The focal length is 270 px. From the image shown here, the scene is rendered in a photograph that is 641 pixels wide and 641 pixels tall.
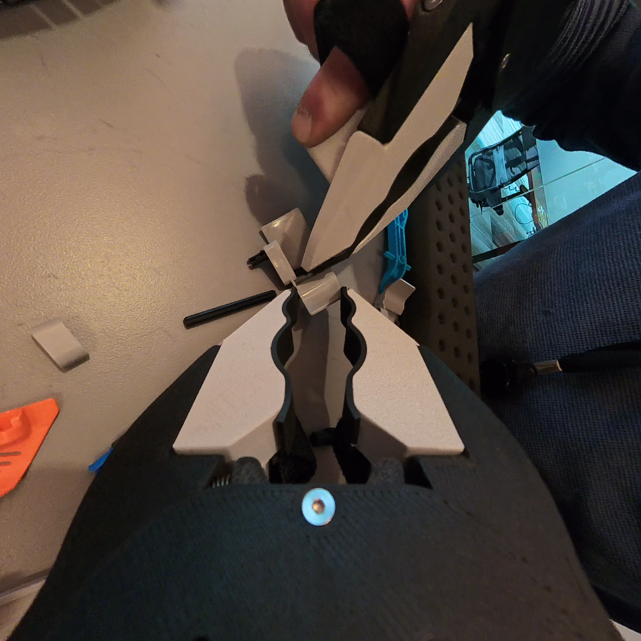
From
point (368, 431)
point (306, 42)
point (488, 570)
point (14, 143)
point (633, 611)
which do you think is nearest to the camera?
point (488, 570)

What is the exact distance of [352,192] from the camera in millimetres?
110

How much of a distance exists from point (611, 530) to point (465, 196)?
28.9cm

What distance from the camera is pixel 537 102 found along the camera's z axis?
27.9 cm

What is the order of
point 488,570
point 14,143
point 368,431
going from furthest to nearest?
point 14,143 > point 368,431 > point 488,570

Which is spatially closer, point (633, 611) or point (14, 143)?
point (14, 143)

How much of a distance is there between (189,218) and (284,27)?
0.567 feet

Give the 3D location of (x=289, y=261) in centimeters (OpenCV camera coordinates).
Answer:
(-1.7, -3.3, 15.0)

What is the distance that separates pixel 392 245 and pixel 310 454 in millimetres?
155

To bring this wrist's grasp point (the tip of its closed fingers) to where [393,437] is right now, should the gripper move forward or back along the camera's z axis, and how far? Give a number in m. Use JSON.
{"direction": "back", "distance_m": 0.087}

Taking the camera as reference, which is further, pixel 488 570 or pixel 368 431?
pixel 368 431

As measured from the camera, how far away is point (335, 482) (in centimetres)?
15.0

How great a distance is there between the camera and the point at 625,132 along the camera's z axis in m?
0.251

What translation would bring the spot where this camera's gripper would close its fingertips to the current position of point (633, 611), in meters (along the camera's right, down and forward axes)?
(0.189, 0.191, 0.011)

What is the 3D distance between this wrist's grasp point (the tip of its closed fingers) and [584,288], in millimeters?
199

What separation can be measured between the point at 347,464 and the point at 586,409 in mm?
163

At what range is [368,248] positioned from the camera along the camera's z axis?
0.671 ft

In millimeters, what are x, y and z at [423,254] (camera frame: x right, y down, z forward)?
(83, -53, 217)

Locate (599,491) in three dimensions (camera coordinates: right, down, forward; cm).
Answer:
(17.2, 10.6, 16.7)

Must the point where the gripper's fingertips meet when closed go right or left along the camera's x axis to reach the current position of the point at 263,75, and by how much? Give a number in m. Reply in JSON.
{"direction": "left", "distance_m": 0.036}

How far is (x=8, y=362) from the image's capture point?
3.31 inches

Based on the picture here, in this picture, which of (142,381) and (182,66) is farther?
(182,66)

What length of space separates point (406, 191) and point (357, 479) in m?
0.156

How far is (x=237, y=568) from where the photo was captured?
1.66 inches

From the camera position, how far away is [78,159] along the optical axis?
10.4cm

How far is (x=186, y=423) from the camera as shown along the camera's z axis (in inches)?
2.69

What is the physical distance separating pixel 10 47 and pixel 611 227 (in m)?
0.348
